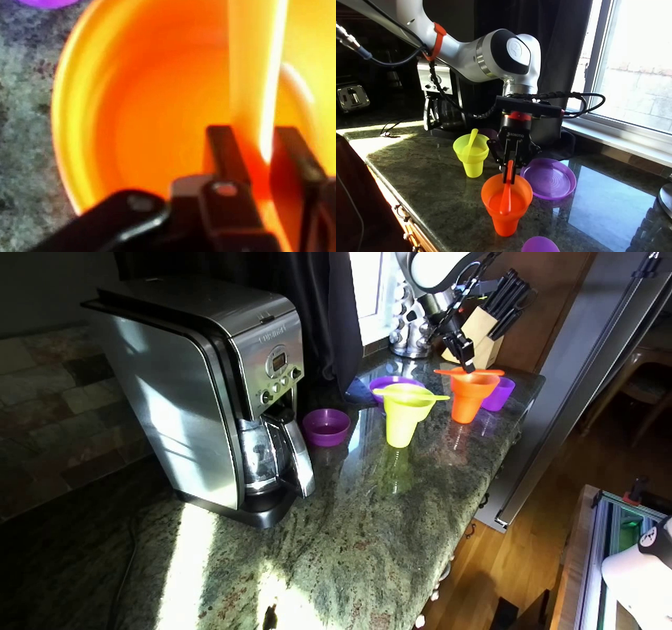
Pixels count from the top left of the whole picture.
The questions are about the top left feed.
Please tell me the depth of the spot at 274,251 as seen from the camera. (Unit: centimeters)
10.0 cm
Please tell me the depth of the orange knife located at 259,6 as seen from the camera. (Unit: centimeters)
16.5 cm
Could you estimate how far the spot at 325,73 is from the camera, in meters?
0.222 m
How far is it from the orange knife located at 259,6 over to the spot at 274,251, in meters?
0.085 m
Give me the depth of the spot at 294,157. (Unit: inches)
5.8 in
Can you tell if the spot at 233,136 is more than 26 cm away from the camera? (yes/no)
No
